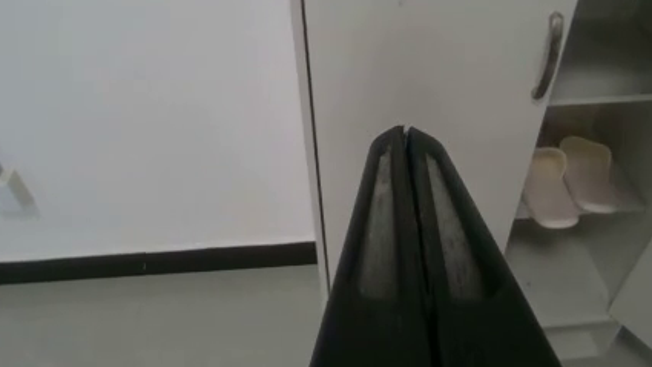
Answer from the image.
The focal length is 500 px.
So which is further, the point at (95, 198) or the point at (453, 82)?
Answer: The point at (95, 198).
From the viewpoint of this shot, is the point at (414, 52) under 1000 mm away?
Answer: Yes.
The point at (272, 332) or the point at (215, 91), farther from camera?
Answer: The point at (272, 332).
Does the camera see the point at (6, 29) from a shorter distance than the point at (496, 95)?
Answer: No.
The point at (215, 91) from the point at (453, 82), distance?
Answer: 497 mm.
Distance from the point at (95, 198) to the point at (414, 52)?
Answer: 823 mm.
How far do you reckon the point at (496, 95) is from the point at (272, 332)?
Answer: 784 mm.
